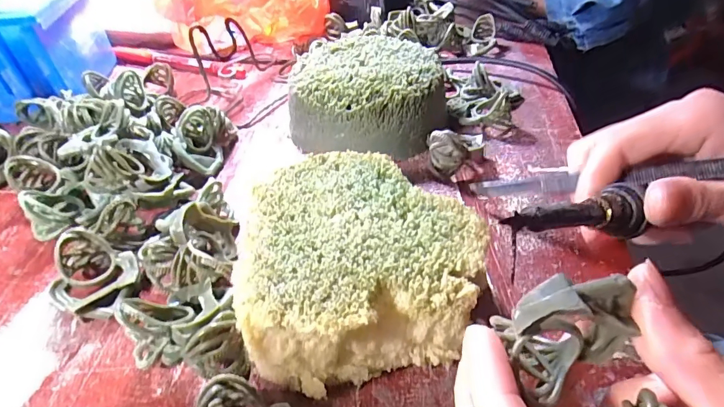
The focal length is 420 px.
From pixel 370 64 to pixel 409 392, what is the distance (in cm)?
20.1

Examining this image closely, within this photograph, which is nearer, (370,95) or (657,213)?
(657,213)

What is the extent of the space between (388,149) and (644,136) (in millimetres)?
139

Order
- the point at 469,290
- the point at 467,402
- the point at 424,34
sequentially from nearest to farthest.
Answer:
1. the point at 467,402
2. the point at 469,290
3. the point at 424,34

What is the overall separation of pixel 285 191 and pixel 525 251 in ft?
0.403

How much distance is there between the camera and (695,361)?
0.098 m

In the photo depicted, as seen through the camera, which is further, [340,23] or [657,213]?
[340,23]

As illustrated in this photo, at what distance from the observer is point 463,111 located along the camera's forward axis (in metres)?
0.299

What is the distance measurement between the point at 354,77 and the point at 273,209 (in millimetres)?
118

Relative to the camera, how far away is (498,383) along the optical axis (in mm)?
104

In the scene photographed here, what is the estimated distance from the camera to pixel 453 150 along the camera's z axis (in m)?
0.247

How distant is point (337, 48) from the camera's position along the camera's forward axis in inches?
12.04

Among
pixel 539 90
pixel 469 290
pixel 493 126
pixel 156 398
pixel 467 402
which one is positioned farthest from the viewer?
pixel 539 90

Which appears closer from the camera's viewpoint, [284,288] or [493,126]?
[284,288]

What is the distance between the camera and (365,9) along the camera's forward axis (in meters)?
0.417

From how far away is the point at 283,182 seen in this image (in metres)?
0.197

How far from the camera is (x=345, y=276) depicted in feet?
0.502

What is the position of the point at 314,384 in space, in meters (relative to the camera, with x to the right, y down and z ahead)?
(-0.018, 0.067, 0.156)

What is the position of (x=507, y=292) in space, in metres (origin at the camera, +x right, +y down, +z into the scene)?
(0.068, 0.041, 0.192)

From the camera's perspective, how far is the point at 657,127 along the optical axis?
174mm

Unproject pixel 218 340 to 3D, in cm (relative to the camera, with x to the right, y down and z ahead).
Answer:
(-5.4, 5.2, 16.1)

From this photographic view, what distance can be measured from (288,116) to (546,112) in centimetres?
18.8

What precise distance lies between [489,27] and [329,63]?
0.189 metres
